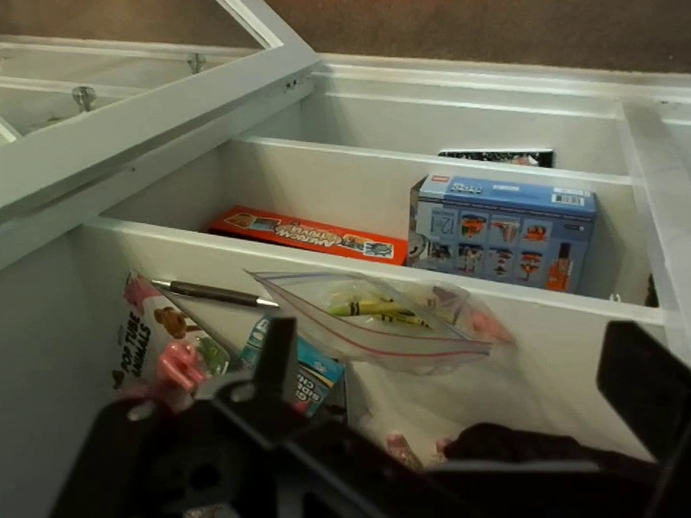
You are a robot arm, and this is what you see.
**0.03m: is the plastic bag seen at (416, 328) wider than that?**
yes

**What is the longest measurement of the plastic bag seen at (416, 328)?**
0.191m

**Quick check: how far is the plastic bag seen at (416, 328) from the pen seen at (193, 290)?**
0.215m

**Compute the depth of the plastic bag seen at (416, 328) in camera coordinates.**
0.442m

